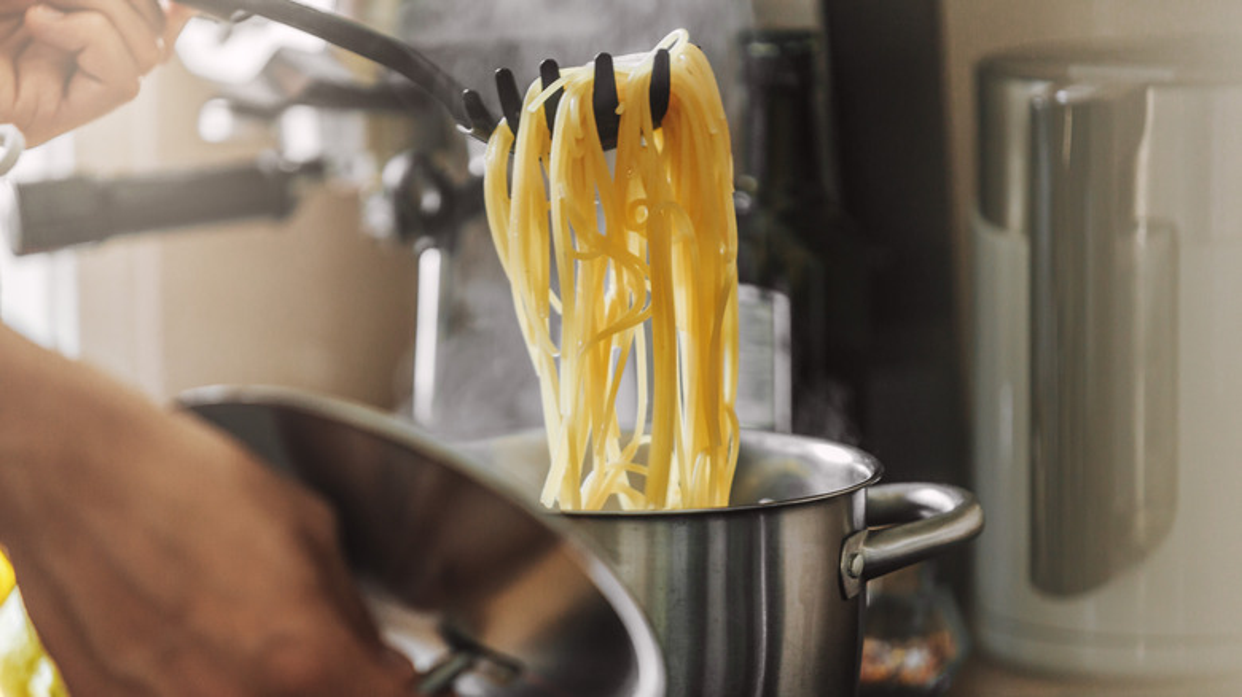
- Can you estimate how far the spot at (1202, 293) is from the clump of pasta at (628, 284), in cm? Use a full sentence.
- The estimated distance from the spot at (1202, 293) to the clump of pasta at (628, 284) is 30.5 centimetres.
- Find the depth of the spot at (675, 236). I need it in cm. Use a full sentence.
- The spot at (675, 236) has a depth from the camera of 84.1 centimetres.
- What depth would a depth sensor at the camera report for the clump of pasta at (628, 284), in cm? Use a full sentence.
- From the viewpoint of this photo, the clump of pasta at (628, 284) is 84.6 centimetres away.
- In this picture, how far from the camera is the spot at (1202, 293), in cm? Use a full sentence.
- The photo places the spot at (1202, 293) at a depth of 93.3 centimetres.
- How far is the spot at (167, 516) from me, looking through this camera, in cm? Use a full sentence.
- The distance from the camera to the spot at (167, 516) is 82.2 centimetres.
